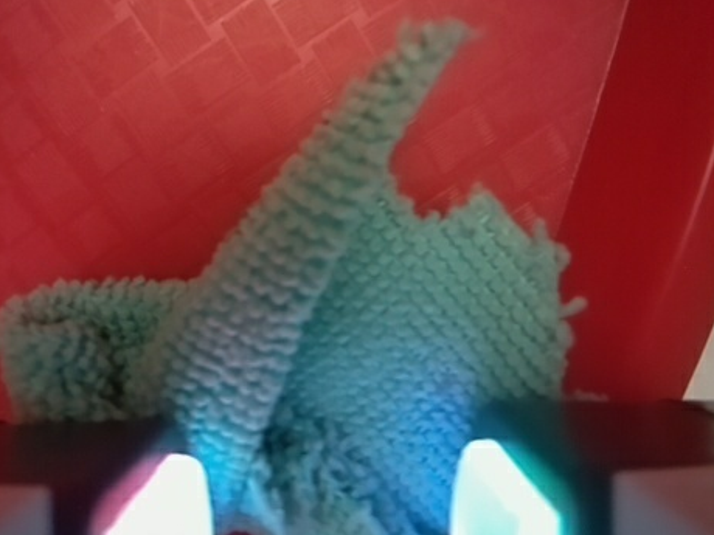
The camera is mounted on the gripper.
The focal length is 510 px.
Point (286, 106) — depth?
I'd estimate 7.3cm.
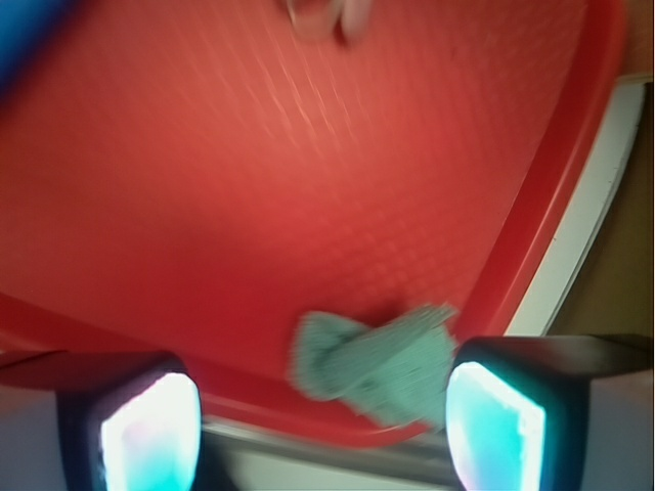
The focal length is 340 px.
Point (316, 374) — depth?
I'd estimate 16.7cm.
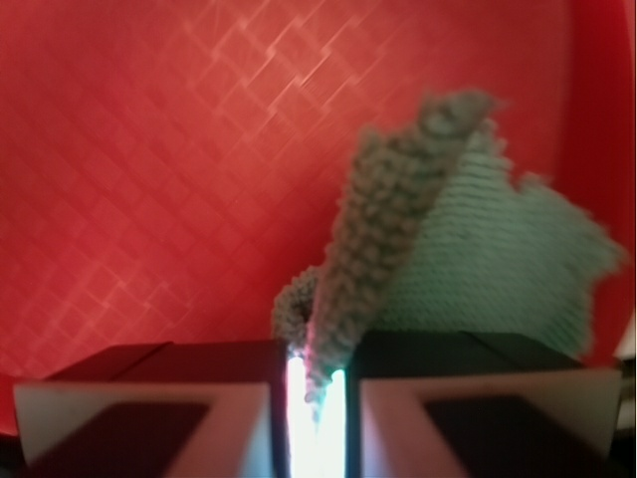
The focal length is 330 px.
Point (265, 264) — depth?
I'd estimate 8.8cm.
